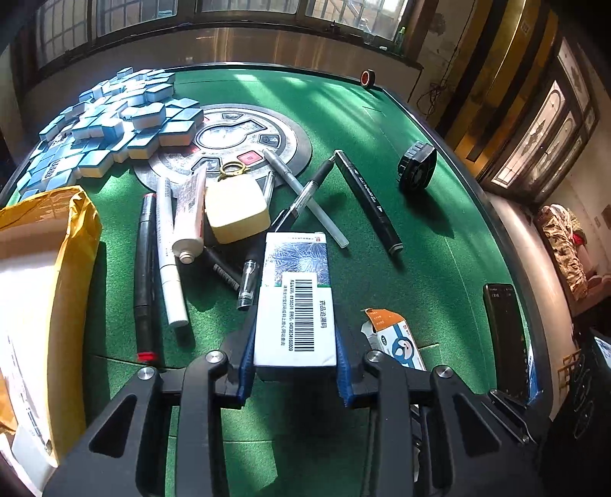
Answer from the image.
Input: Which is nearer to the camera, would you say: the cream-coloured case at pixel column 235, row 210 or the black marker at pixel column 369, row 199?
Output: The cream-coloured case, I think.
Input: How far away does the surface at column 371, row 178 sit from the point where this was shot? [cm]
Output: About 26.9 centimeters from the camera.
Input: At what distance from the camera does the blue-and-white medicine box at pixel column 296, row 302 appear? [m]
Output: 0.103 meters.
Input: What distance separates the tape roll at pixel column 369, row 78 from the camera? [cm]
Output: The depth is 48.0 centimeters.
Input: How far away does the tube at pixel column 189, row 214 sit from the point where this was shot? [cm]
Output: Approximately 15.9 centimeters.
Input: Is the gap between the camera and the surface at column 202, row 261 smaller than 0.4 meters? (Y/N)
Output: Y.
